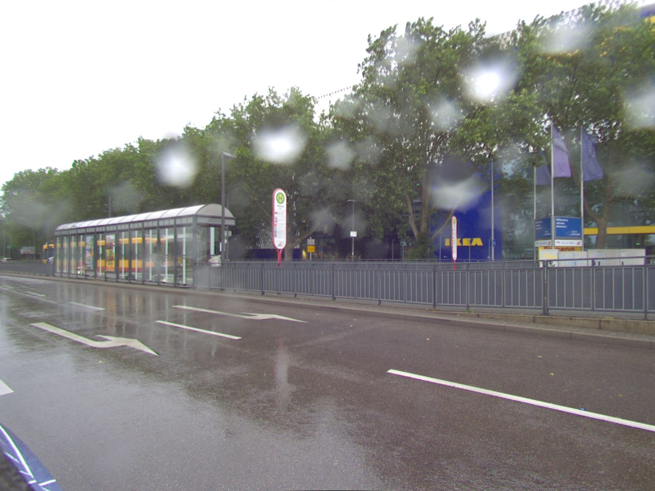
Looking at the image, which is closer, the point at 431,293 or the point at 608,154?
the point at 431,293

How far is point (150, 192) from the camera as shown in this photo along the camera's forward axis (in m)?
54.1

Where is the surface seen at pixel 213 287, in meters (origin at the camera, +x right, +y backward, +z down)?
(-3.84, -13.92, 1.38)

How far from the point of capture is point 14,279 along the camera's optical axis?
28.7m

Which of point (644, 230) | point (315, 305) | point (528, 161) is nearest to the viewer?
point (315, 305)

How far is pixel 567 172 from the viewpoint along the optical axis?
95.1 ft

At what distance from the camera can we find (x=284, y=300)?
1116 cm

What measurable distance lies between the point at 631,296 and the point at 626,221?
49.9m

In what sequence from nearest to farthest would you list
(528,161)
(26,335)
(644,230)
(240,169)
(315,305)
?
(26,335) → (315,305) → (528,161) → (240,169) → (644,230)

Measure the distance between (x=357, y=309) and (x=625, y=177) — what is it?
31059 millimetres

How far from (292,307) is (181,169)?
37630 millimetres

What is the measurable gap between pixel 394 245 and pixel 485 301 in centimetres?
5972

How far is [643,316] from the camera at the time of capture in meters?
6.22

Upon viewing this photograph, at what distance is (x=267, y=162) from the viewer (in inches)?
1487

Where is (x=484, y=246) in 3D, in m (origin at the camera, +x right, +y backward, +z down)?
(22.19, -57.00, 0.17)

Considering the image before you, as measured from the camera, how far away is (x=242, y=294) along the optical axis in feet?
42.1

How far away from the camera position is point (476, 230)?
5788cm

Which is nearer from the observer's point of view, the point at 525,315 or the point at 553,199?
the point at 525,315

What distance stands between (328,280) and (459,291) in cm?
349

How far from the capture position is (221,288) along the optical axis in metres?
13.6

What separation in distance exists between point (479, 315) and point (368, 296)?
273cm

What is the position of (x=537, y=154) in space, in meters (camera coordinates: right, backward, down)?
(14.09, -27.00, -5.90)

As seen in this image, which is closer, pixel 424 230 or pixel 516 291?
pixel 516 291
